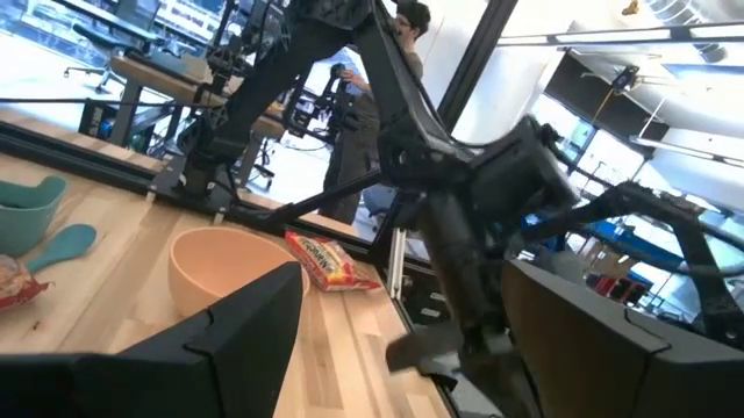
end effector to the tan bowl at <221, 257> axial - 31 cm.
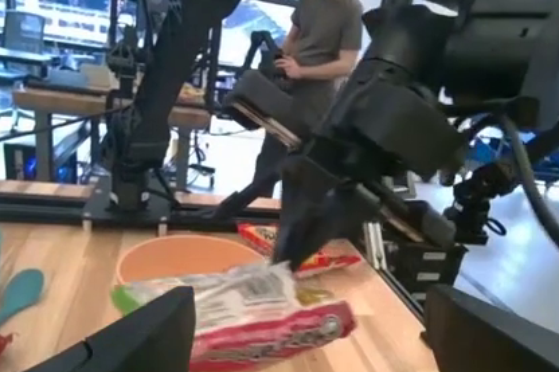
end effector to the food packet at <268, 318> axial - 12 cm.
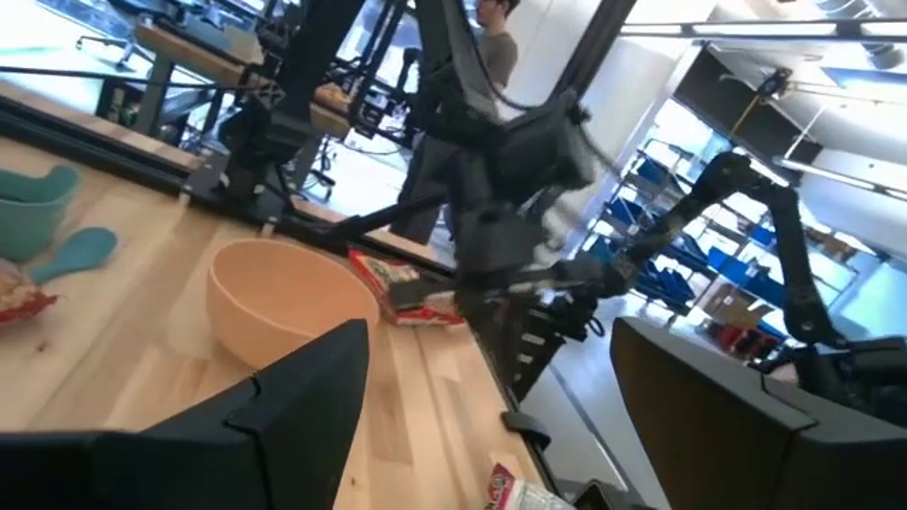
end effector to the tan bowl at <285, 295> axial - 32 cm.
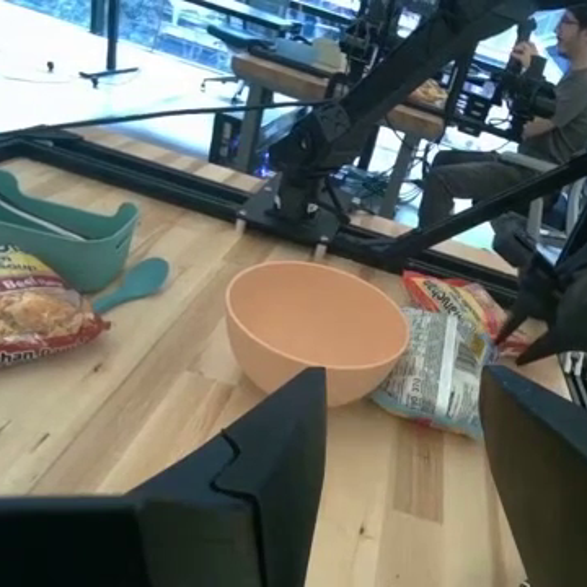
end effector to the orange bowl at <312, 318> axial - 35 cm.
